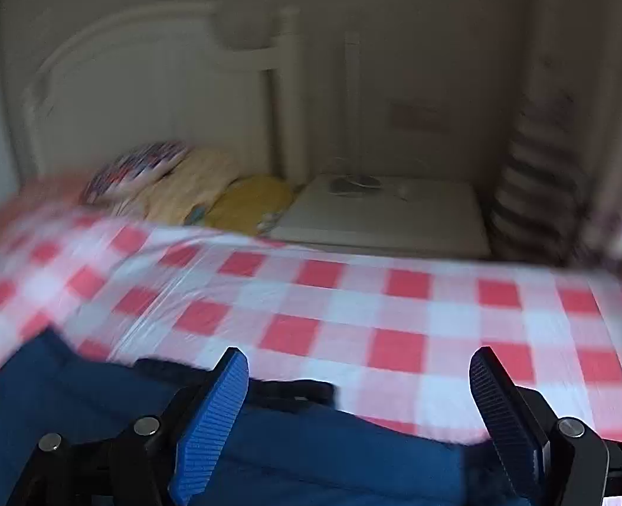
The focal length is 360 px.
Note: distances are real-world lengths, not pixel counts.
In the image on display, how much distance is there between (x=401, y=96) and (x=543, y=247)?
60.4 cm

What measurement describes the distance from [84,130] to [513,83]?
1.702 meters

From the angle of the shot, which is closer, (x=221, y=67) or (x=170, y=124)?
(x=221, y=67)

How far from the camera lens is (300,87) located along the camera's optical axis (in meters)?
1.050

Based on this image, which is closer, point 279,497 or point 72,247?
point 279,497

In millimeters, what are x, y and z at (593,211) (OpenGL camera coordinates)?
(396, 62, -401)

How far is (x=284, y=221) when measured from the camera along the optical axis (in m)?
0.948

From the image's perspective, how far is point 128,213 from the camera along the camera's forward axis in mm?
941

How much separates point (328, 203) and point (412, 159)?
0.323 m

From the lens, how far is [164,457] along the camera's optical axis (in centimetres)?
6.9

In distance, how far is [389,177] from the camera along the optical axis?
1152 mm

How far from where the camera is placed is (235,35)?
1.034 m

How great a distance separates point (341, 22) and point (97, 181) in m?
0.899

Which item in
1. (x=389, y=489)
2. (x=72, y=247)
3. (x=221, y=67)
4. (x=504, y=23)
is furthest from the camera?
(x=221, y=67)

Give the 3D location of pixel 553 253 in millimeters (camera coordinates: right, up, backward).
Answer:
(566, 1, -720)

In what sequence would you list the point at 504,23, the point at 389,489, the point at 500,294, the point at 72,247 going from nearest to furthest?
the point at 389,489 < the point at 500,294 < the point at 72,247 < the point at 504,23

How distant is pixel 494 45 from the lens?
0.837 m

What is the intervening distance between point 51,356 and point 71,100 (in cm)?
152.2

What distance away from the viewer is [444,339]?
361 millimetres

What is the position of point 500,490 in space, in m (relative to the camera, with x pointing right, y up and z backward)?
(0.115, -0.151, -0.172)

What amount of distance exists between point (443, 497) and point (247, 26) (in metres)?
1.248

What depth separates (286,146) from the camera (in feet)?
3.787

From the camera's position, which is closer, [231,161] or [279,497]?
[279,497]
